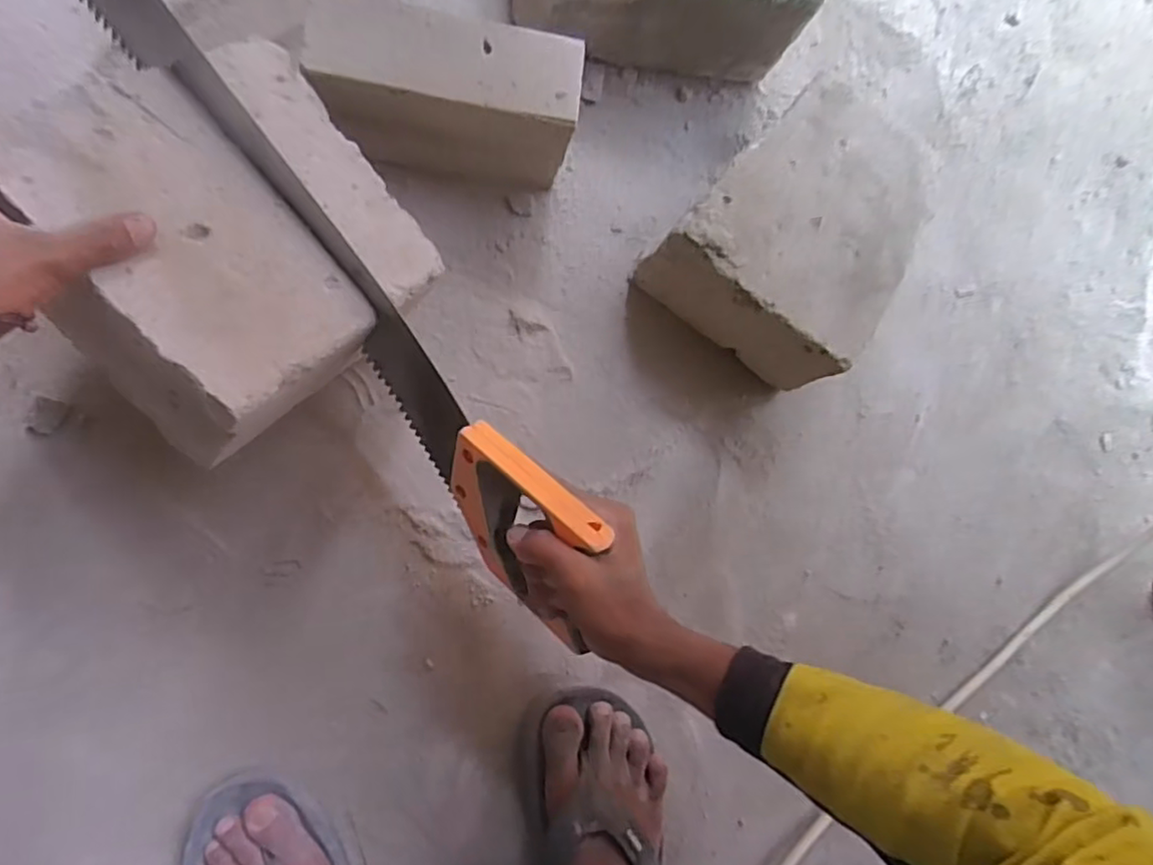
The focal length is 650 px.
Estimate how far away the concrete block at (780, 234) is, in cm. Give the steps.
Opposite edges: (889, 118), (719, 347)
Physical size ≈ 23.7 cm
Apparent size = sqrt((889 - 719)^2 + (347 - 118)^2) = 285 px
Distance from the camera = focal length * physical size / apparent size = 650 * 23.7 / 285 = 54.1 cm
